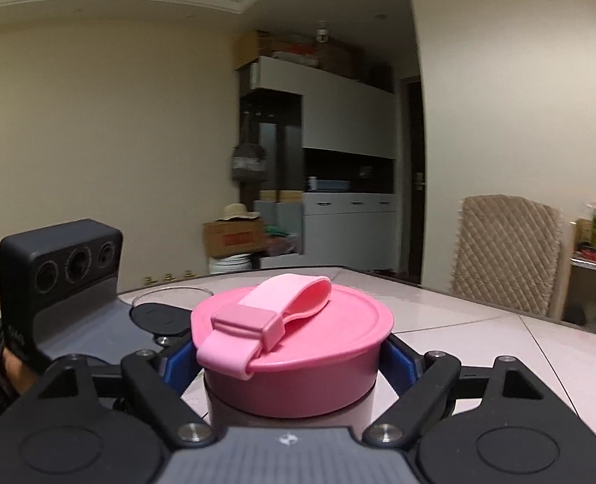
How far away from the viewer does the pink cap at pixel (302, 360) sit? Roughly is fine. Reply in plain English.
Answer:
The photo places the pink cap at pixel (302, 360) at a depth of 103 mm.
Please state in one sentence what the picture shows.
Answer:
The picture shows a gripper holding a pink-lidded container beside a light-coloured table in an indoor room with cabinets and a beige chair.
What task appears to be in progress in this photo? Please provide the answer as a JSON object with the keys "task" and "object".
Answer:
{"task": "gripping a container", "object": "round container with a pink lid and strap"}
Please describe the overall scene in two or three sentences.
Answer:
A black gripper with blue pads holds a round container with a pink lid and a looped pink strap in front of a pale table. To the left is a dark device with several lenses, and a chair with a quilted beige cover stands on the far side of the table. In the background are plain light walls, pale cabinets, and cardboard boxes.
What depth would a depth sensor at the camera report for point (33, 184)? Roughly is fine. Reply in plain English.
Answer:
Point (33, 184) is at a depth of 1612 mm.
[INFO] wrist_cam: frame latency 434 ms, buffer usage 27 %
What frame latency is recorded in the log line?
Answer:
434 ms
